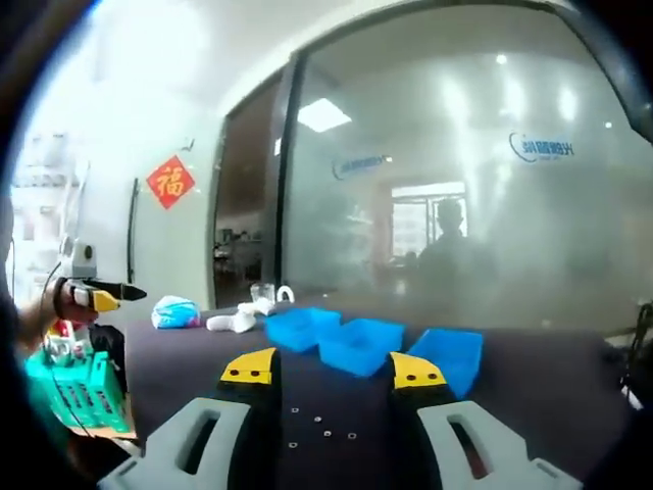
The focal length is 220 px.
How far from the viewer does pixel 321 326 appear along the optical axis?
1.532 feet

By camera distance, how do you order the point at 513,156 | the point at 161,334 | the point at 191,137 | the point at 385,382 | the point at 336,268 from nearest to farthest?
the point at 385,382, the point at 161,334, the point at 513,156, the point at 336,268, the point at 191,137

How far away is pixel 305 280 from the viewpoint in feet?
2.932

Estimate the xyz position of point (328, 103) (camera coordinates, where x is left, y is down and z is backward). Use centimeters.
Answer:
(4.8, -67.5, -81.5)

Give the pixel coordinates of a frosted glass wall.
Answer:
(459,194)

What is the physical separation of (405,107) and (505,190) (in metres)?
0.437

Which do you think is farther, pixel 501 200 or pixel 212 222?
pixel 212 222

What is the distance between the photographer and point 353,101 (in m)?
0.737

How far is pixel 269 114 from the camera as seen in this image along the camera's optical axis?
3.800 ft

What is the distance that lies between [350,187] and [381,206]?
0.477 ft

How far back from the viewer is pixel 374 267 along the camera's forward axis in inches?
27.74

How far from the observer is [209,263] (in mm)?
1535

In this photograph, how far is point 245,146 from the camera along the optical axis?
1.318 m

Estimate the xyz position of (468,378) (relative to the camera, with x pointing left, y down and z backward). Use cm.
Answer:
(-17.9, 17.3, -22.1)

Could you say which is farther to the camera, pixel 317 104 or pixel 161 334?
pixel 317 104

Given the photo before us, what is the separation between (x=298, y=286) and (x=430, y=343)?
2.135ft

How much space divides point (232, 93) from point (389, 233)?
1966 mm

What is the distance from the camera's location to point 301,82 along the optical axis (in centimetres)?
93.0

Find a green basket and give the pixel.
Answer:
(73,397)
